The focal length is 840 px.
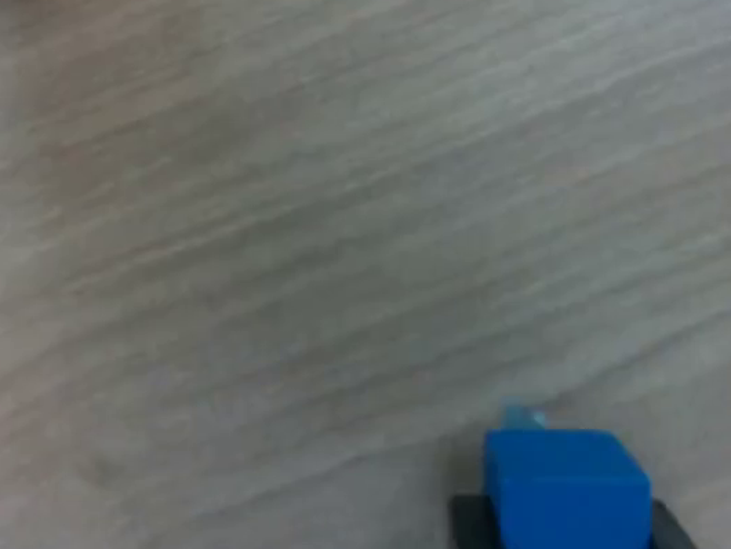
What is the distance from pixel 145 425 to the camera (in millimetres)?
177

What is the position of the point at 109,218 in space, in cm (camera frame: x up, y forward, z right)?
(1.1, 17.0, -5.1)

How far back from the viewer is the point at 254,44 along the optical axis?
164 millimetres

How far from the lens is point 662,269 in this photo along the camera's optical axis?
0.564ft

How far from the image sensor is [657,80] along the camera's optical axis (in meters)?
0.165

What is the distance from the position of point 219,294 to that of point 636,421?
0.091 meters

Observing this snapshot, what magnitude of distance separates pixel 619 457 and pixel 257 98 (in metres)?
0.096

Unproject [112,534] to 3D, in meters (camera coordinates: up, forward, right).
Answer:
(-0.055, 0.182, -0.053)

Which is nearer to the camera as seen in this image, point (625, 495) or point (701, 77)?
point (625, 495)

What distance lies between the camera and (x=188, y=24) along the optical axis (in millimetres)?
164

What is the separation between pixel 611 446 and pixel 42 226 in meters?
0.118

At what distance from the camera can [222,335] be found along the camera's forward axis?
174mm

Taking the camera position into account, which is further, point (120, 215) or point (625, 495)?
point (120, 215)

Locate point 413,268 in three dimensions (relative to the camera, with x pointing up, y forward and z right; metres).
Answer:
(0.001, 0.172, 0.010)

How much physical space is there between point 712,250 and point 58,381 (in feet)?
0.446

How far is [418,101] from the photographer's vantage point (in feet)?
0.545

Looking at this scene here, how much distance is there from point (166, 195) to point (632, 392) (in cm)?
10.4

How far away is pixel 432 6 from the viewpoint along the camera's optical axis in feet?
0.534

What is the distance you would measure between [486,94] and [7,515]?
0.131 m

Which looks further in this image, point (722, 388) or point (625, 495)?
point (722, 388)

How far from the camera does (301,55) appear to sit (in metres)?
0.165
